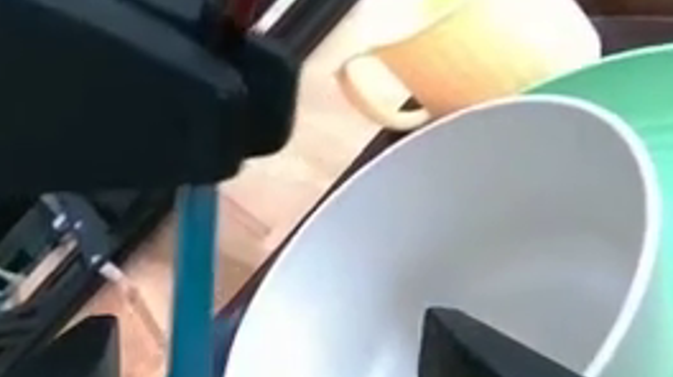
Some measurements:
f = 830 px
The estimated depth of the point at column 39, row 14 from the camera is 8 centimetres.
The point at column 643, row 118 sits 35 centimetres from the camera.
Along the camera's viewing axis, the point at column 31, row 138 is 9 centimetres out.
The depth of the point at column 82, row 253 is 70 centimetres.
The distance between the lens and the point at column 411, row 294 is 37 centimetres.
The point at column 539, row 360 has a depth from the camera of 9 centimetres.
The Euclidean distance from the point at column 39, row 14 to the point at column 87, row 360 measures 4 centimetres.
